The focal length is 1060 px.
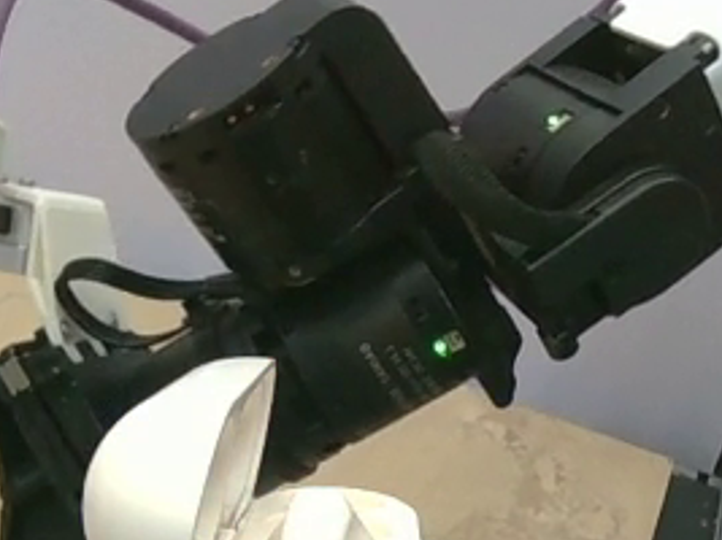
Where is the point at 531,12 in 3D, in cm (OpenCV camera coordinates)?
(11.6, -17.3, 74.0)

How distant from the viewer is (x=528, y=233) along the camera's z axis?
282 millimetres

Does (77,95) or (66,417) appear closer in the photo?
(66,417)

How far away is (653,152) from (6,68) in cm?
74.3

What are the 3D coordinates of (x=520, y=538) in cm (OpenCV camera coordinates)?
(9.1, 15.4, 58.8)

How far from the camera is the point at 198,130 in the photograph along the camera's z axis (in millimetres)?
267

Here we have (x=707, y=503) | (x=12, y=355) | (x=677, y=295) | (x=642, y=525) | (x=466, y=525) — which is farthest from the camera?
(x=677, y=295)

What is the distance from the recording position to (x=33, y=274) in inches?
12.82

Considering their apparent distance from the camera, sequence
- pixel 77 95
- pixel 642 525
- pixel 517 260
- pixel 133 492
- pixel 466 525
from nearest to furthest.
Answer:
pixel 133 492, pixel 517 260, pixel 466 525, pixel 642 525, pixel 77 95

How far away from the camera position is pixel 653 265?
291 millimetres

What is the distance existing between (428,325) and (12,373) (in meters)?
0.121

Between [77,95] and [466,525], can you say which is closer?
[466,525]

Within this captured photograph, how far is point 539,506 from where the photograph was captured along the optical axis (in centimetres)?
62.9

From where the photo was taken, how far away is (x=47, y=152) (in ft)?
3.018

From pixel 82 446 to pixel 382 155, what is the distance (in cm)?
11.9

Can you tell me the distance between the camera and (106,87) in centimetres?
88.3

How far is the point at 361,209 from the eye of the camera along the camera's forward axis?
0.288 meters

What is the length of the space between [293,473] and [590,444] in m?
0.449

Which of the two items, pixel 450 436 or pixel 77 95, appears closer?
pixel 450 436

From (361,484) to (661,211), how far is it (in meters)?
0.362

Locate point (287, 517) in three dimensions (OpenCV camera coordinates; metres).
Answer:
(-0.008, 0.027, 0.115)

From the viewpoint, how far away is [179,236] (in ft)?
2.905

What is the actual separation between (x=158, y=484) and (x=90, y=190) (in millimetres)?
841
